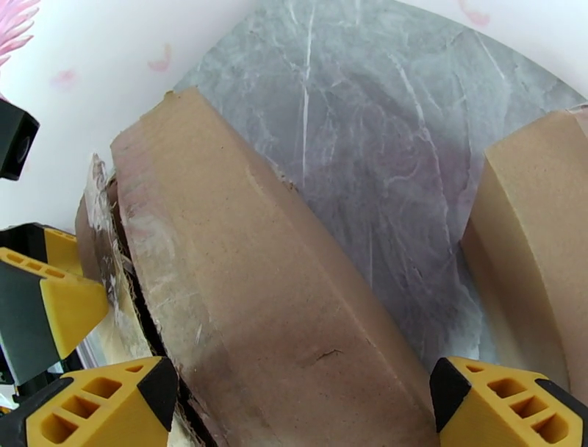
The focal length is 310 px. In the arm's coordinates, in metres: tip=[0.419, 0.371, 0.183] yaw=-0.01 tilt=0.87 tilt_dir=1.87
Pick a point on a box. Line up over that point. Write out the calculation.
Box: pixel (279, 308)
Going straight down, the gripper lands at: (316, 374)
Offset right in the picture ≈ -0.013 m
Offset up in the picture ≈ 0.024 m
Picture right, in the arm's axes = (cos(yaw), sin(yaw)) = (cos(-0.01), sin(-0.01)) = (1.000, -0.010)
Picture up, in the arm's axes = (-sin(yaw), cos(yaw)) = (0.010, 1.000)
Move = offset right * picture right + offset up * picture up = -0.013 * (1.000, -0.010) + 0.024 * (0.010, 1.000) = (-0.013, 0.024) m
Goal = tip + move = (0.419, 0.371) + (-0.013, 0.024) = (0.406, 0.395) m
Distance to move = sqrt((-0.013)^2 + 0.024^2) = 0.027 m
Already lined up (within 0.02 m)? 0.027 >= 0.02, so no
